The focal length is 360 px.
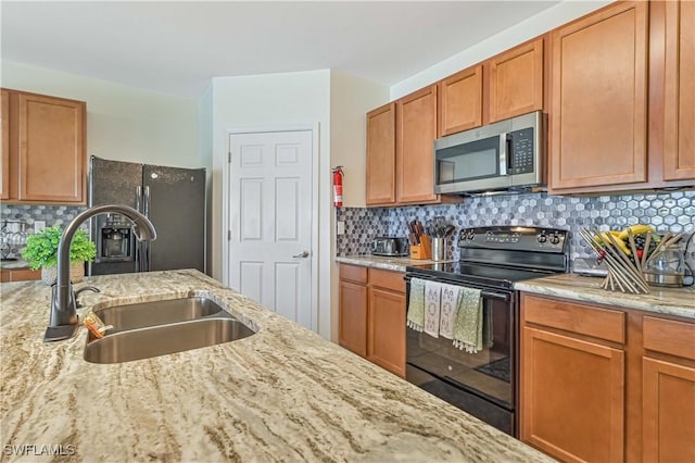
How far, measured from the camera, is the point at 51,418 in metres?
0.55

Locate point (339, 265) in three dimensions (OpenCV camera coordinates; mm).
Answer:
(-73, 308, 3201)

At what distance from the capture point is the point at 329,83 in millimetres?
3184

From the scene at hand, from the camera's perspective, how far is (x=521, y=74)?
2.11 metres

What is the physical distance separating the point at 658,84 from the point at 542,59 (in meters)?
0.61

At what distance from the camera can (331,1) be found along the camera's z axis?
2.21m

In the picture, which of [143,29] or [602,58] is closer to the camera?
[602,58]

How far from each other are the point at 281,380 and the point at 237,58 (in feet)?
9.71

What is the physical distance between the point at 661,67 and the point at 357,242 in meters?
2.38

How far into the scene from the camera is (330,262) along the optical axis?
3.18 m

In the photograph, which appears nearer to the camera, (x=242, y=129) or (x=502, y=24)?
(x=502, y=24)

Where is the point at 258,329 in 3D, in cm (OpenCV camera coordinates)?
(-26, 29, 104)

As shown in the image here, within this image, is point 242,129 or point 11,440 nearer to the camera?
point 11,440

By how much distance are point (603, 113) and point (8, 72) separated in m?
4.40

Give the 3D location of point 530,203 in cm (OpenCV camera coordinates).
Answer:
(123, -19, 239)

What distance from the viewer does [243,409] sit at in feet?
1.92

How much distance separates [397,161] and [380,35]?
958mm

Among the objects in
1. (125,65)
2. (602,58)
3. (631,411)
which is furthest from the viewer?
(125,65)

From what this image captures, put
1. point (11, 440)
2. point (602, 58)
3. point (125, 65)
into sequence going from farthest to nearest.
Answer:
point (125, 65) → point (602, 58) → point (11, 440)

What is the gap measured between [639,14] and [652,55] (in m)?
0.21

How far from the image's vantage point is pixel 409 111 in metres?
2.89

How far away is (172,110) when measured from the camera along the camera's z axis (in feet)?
12.5

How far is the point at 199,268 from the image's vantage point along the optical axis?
3.29m
